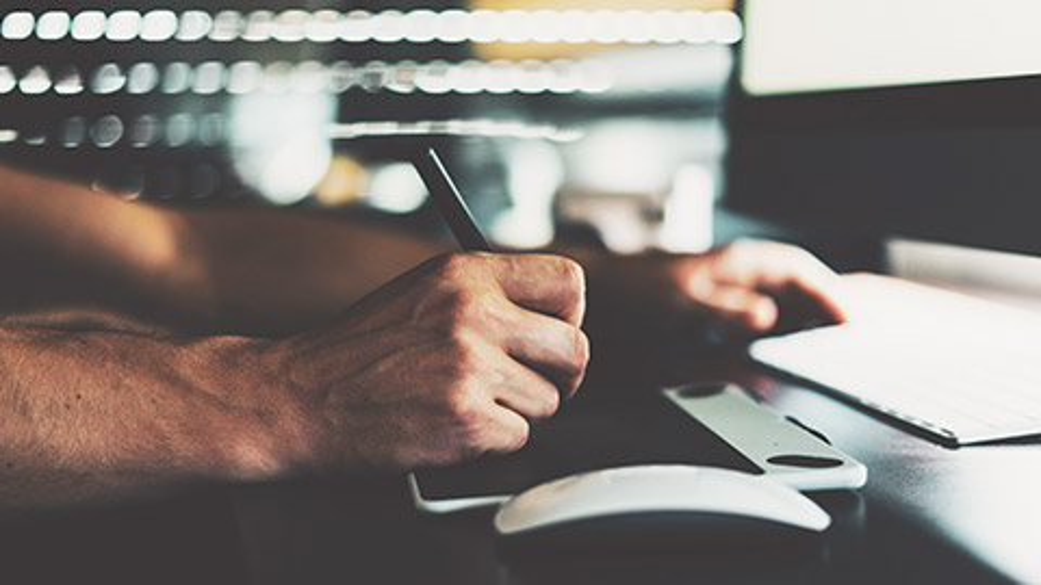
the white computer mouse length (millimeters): 101
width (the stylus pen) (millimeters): 11
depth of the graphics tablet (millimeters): 605
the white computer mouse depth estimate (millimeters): 489
